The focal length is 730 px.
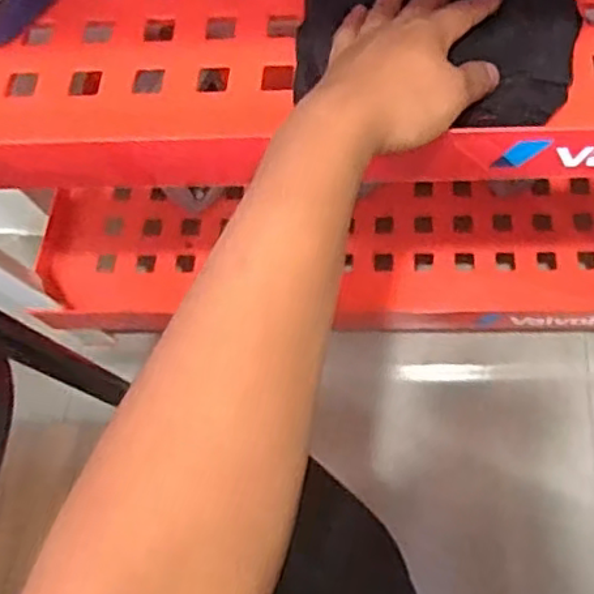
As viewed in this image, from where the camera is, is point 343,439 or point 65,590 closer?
point 65,590

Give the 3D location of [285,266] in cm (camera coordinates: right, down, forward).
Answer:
(-0.4, -1.5, 33.6)

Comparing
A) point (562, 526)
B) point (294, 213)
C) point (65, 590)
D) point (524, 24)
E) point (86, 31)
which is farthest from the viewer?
point (562, 526)

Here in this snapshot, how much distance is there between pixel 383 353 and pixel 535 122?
1.464 ft

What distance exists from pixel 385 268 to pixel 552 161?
14.71 inches

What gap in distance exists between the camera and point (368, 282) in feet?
2.619

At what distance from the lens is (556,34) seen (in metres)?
0.438

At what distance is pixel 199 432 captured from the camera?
1.007ft

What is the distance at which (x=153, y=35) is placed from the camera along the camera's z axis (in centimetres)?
50.7

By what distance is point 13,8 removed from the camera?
504 mm

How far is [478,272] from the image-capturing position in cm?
77.8

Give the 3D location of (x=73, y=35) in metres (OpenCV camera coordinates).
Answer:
(-0.157, -0.186, 0.520)

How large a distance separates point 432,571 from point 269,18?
22.76 inches

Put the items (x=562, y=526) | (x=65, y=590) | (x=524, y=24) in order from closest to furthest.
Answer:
(x=65, y=590) → (x=524, y=24) → (x=562, y=526)

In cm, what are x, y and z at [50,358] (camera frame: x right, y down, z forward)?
(-14.9, 3.3, 49.4)

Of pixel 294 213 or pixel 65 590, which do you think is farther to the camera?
pixel 294 213

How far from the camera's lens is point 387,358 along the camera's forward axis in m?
0.839

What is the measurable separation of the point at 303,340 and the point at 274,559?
87 mm

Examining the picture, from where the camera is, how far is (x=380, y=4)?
46.2 centimetres

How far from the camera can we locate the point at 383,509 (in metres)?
0.810

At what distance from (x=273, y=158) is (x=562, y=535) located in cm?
60.6

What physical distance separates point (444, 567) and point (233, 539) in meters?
0.549

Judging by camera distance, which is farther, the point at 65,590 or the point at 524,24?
the point at 524,24
